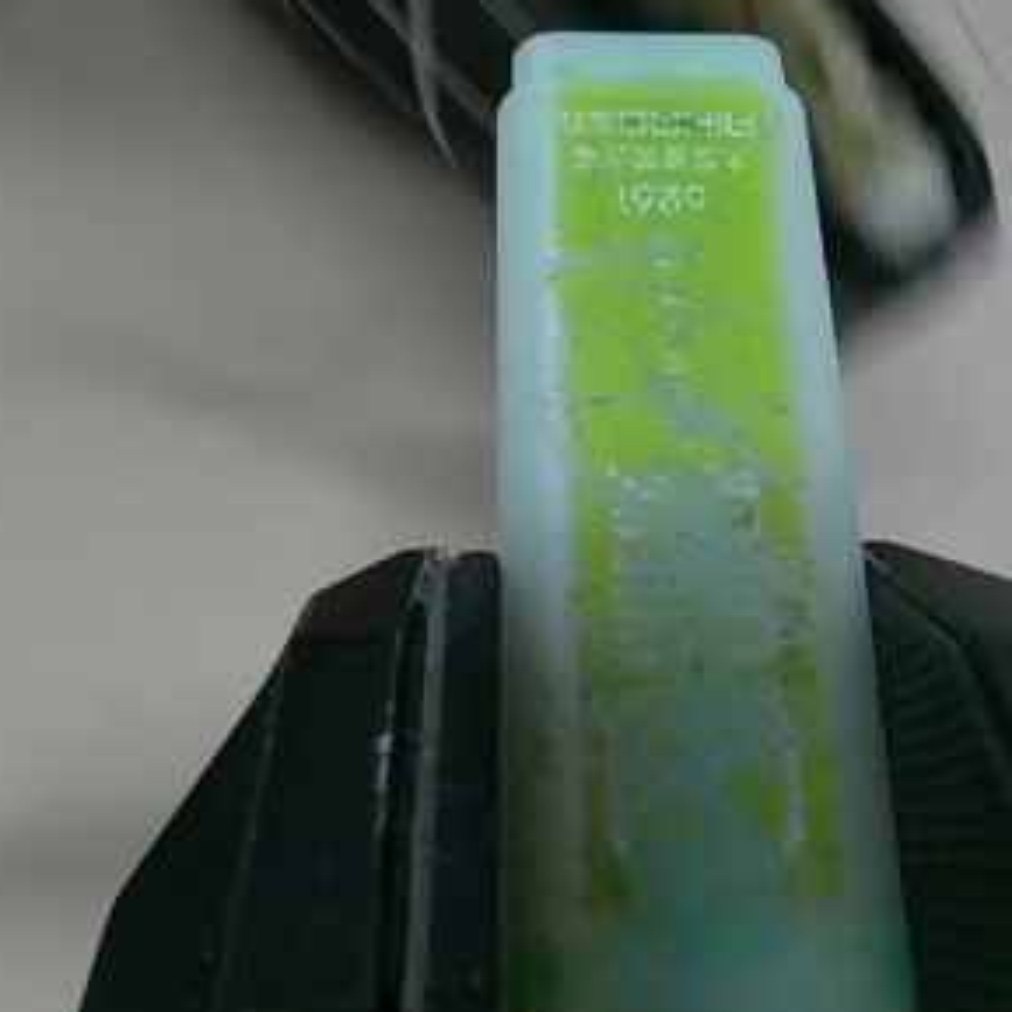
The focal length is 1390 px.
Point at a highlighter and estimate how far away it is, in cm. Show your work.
Pixel: (684, 803)
Edges: (501, 662), (872, 659)
Span in pixels = sqrt((872 - 501)^2 + (662 - 659)^2) = 371 px
Real span ≈ 2.3 cm
Depth = focal length * real span / span in pixels = 1390 * 2.3 / 371 = 8.6 cm
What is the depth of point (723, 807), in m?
0.080
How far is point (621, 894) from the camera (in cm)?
7.8
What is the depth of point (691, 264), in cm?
10.2
